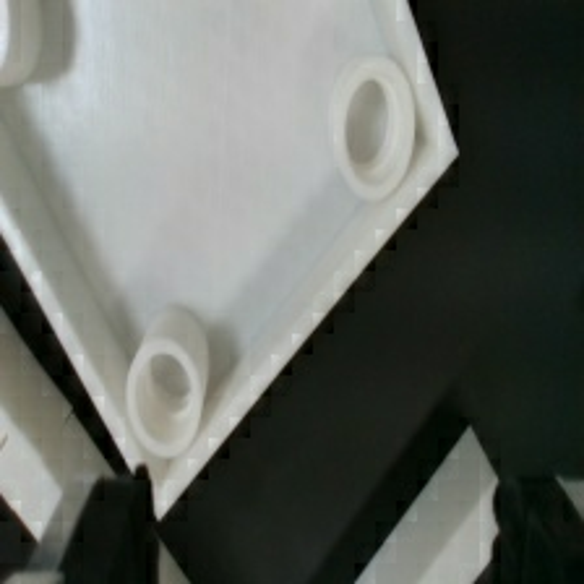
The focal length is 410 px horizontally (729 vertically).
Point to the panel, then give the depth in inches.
<235, 183>, 7.7 inches
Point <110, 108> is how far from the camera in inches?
7.4 inches
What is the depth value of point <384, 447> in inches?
8.9 inches
